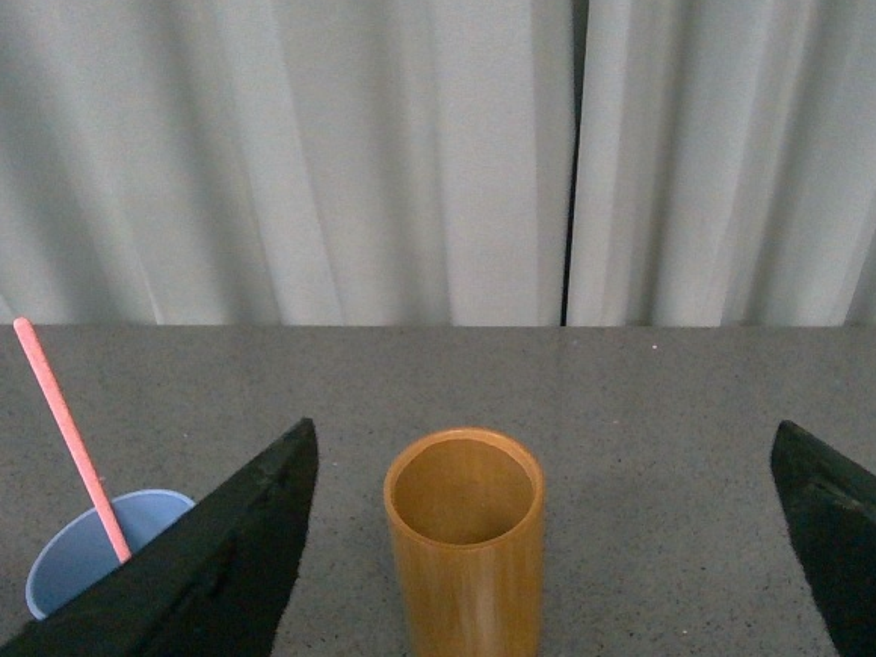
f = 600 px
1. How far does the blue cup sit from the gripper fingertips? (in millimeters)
About 339 mm straight-line.
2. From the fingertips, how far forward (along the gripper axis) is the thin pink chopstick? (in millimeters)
Approximately 165 mm.
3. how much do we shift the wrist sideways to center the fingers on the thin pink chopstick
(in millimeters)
Looks like 230 mm left.
